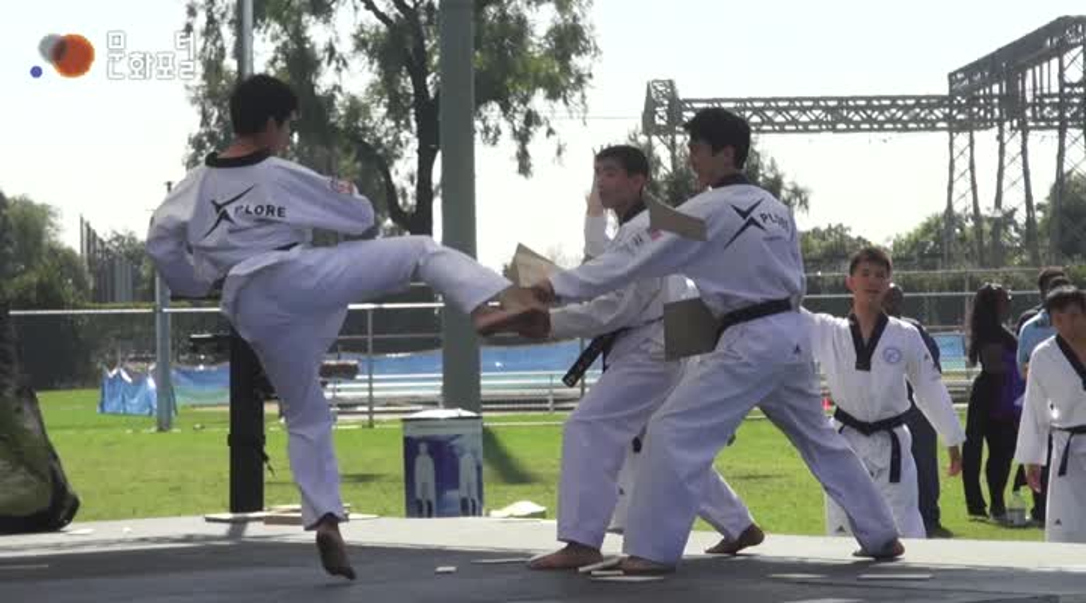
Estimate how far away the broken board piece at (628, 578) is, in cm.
895.3
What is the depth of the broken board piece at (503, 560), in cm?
996.9
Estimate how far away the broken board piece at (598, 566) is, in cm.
931.2
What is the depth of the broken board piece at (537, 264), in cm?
942.2
